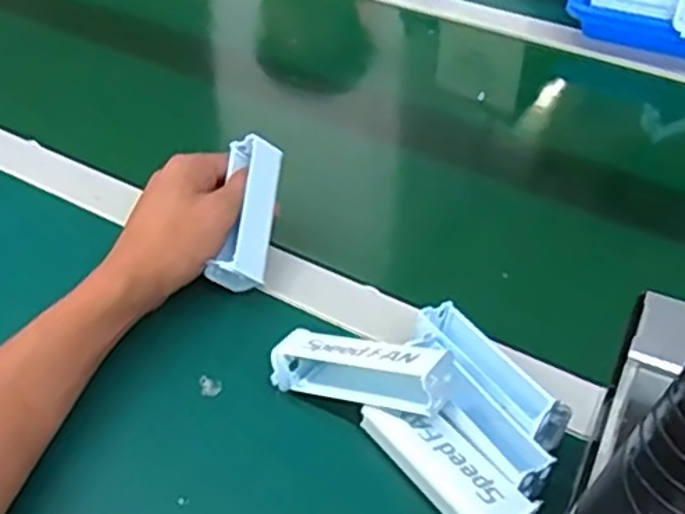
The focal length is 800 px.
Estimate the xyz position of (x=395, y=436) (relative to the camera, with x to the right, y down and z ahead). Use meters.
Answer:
(0.028, 0.096, 0.426)

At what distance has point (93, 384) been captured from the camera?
0.462 meters

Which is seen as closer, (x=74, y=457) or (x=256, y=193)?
(x=74, y=457)

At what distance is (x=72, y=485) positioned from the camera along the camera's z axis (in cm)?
41.2

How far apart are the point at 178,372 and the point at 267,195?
0.449 feet

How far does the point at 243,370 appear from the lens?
0.485 meters

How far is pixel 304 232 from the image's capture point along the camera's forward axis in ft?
5.384

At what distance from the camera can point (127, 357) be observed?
47.7 cm

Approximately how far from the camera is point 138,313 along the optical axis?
0.482 meters

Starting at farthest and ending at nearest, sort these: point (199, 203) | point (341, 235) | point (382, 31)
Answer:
1. point (341, 235)
2. point (382, 31)
3. point (199, 203)

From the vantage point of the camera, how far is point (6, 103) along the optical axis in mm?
1442

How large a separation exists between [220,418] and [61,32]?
1133mm

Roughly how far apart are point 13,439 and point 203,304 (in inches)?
6.30

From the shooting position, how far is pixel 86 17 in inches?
54.71

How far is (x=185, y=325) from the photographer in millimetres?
504

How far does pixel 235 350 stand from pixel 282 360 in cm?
5.2

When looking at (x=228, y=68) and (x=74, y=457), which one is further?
(x=228, y=68)

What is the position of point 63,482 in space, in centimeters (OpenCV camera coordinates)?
(-14.7, 11.9, 41.2)

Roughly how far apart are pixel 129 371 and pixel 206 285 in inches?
3.30

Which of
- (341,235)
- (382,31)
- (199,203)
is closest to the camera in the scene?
(199,203)

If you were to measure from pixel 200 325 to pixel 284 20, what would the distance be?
1.054 m

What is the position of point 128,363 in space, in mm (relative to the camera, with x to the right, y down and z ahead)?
(-129, 64, 475)

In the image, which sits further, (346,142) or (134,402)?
(346,142)
